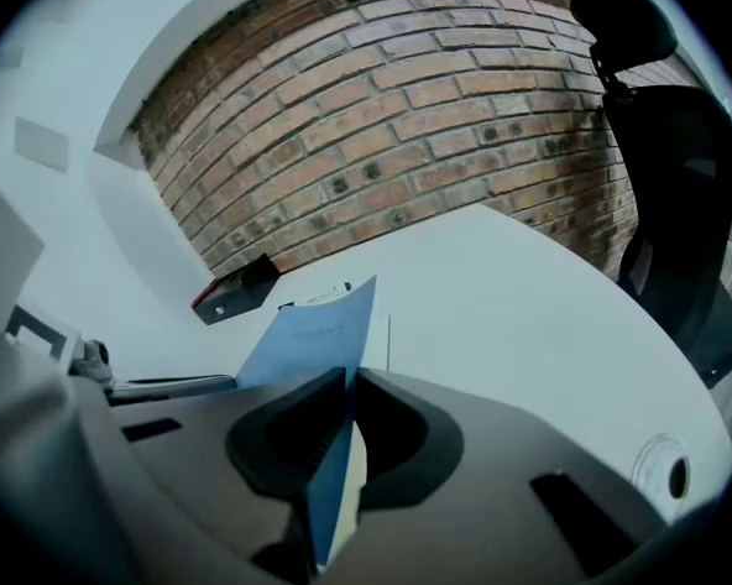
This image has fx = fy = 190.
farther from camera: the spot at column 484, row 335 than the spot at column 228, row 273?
no
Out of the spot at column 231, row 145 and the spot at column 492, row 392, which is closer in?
the spot at column 492, row 392
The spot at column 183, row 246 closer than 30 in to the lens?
yes
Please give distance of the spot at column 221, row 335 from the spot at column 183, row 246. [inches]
13.5 in
